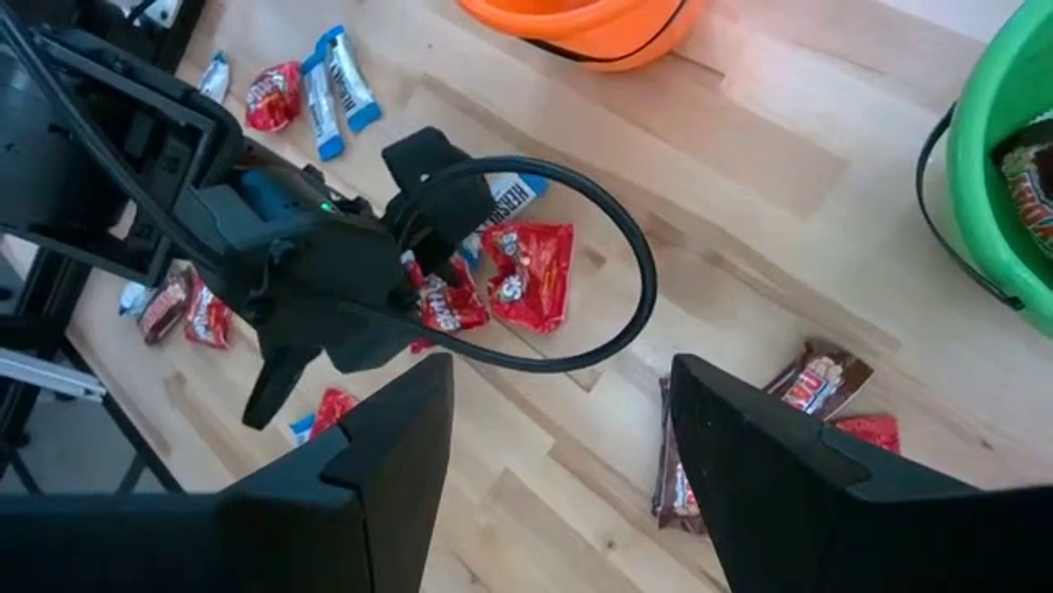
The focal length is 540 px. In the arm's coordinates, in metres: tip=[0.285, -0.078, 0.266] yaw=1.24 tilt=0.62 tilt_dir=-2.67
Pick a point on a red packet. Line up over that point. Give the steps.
Red packet: at (528, 247)
Where the gripper would land: (730, 344)
Gap right in the image ≈ -0.133 m
Gap up in the image ≈ 0.067 m
Image right, in the arm's axes = (cos(yaw), sin(yaw)) = (cos(1.24), sin(1.24)) = (0.325, 0.946)
Image up, in the arm's axes = (-sin(yaw), cos(yaw)) = (-0.946, 0.325)
Move = gap right × image right + gap up × image up = -0.133 × (0.325, 0.946) + 0.067 × (-0.946, 0.325) = (-0.107, -0.104) m
New position = tip + move = (0.285, -0.078) + (-0.107, -0.104) = (0.178, -0.182) m
Length of the move = √((-0.107)² + (-0.104)²) = 0.149 m
Lined up before moving (within 0.02 m)? 0.149 ≥ 0.02, so no
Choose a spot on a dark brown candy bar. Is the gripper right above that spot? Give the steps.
Dark brown candy bar: at (825, 378)
Where the gripper would land: (730, 344)
Gap right in the image ≈ 0.054 m
Gap up in the image ≈ -0.018 m
Image right, in the arm's axes = (cos(yaw), sin(yaw)) = (cos(1.24), sin(1.24)) = (0.325, 0.946)
Image up, in the arm's axes = (-sin(yaw), cos(yaw)) = (-0.946, 0.325)
Move = gap right × image right + gap up × image up = 0.054 × (0.325, 0.946) + (-0.018) × (-0.946, 0.325) = (0.035, 0.045) m
New position = tip + move = (0.285, -0.078) + (0.035, 0.045) = (0.320, -0.033) m
Length of the move = √(0.035² + 0.045²) = 0.057 m
Lined up (within 0.02 m)? 0.057 ≥ 0.02, so no
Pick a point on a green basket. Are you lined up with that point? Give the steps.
Green basket: at (999, 91)
Where the gripper would land: (730, 344)
Gap right in the image ≈ 0.112 m
Gap up in the image ≈ 0.101 m
Image right, in the arm's axes = (cos(yaw), sin(yaw)) = (cos(1.24), sin(1.24)) = (0.325, 0.946)
Image up, in the arm's axes = (-sin(yaw), cos(yaw)) = (-0.946, 0.325)
Move = gap right × image right + gap up × image up = 0.112 × (0.325, 0.946) + 0.101 × (-0.946, 0.325) = (-0.059, 0.139) m
New position = tip + move = (0.285, -0.078) + (-0.059, 0.139) = (0.226, 0.061) m
Length of the move = √((-0.059)² + 0.139²) = 0.151 m
Lined up (within 0.02 m)? 0.151 ≥ 0.02, so no
